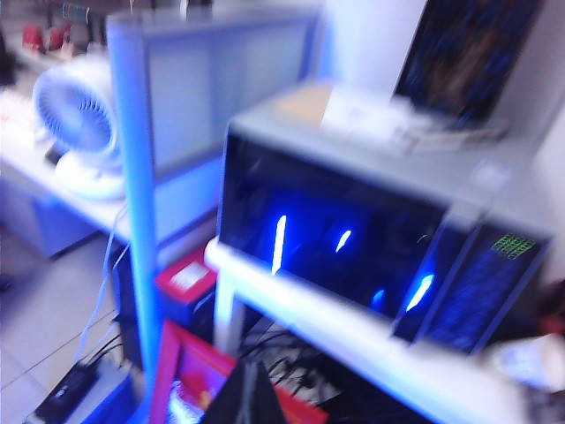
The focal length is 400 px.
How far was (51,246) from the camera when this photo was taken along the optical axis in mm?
1690

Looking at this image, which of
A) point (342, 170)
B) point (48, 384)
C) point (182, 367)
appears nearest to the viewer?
point (342, 170)

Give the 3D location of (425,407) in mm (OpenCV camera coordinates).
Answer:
(212, 302, 619)

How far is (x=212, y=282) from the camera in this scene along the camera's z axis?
91.2 centimetres

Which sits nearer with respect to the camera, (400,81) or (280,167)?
(280,167)

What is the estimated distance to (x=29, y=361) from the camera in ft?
4.457

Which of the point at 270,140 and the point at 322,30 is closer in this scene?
the point at 270,140

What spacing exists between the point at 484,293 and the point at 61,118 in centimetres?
85.6

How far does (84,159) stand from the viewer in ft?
3.028

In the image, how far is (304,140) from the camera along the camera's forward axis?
0.584 metres

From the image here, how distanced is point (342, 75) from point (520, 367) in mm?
842

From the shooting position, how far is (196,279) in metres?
0.910

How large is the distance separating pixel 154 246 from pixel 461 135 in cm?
63.0

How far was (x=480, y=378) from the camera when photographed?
60.6 cm

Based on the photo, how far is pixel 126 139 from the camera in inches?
26.60

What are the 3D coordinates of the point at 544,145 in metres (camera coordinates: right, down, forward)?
(0.486, -0.124, 0.764)

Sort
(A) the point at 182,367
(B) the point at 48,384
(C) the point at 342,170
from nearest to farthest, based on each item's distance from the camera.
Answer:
(C) the point at 342,170 < (A) the point at 182,367 < (B) the point at 48,384

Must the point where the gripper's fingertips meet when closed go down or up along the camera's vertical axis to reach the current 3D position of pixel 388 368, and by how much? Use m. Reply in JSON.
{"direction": "down", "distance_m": 0.208}

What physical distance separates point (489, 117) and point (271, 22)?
19.95 inches

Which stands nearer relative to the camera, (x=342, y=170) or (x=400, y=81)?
(x=342, y=170)

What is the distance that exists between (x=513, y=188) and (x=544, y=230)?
98mm

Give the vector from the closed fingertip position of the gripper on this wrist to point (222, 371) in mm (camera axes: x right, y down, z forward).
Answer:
(-121, 287, 718)

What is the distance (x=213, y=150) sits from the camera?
35.35 inches

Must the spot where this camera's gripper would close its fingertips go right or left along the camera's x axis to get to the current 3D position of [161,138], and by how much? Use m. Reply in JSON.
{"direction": "left", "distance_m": 0.221}

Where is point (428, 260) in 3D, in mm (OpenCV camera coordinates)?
(188, 66, 535)

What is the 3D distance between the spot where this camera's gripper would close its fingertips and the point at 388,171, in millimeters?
481

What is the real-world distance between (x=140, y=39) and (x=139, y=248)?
416mm
